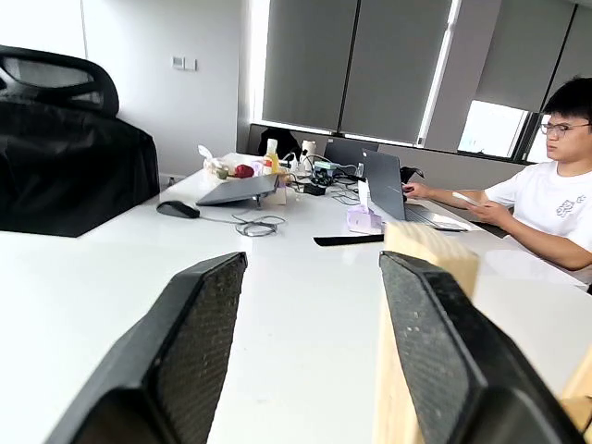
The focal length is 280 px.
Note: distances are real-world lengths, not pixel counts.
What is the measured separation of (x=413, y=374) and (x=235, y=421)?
250mm

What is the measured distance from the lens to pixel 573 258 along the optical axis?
0.92 metres

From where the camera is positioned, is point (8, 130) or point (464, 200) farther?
point (464, 200)

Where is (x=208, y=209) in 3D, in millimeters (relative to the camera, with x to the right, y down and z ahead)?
(-283, -91, 813)

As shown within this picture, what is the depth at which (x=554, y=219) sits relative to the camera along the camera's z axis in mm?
992

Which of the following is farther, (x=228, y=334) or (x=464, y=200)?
(x=464, y=200)

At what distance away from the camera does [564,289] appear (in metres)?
0.66

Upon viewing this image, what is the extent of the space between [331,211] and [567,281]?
677 millimetres

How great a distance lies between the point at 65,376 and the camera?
27.6 centimetres

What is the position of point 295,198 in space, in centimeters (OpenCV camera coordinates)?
(-4.2, -16.9, 111.0)

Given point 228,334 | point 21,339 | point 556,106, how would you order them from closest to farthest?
point 228,334 < point 21,339 < point 556,106

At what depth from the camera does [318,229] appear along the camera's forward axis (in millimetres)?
799

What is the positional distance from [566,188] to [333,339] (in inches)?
42.73

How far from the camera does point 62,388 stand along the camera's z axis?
0.870 ft

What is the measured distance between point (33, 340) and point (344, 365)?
1.161 feet

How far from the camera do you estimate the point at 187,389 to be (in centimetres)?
6.1

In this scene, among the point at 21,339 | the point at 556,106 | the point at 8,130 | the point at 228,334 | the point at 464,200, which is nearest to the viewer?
the point at 228,334

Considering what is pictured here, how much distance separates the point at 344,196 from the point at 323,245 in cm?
61.8

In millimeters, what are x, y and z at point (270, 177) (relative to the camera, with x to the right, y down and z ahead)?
(-134, -241, 1056)

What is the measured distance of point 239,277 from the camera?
0.10 meters

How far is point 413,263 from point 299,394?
0.27 m

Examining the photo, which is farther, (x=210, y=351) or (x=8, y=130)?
(x=8, y=130)

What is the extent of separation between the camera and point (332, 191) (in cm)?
132.5
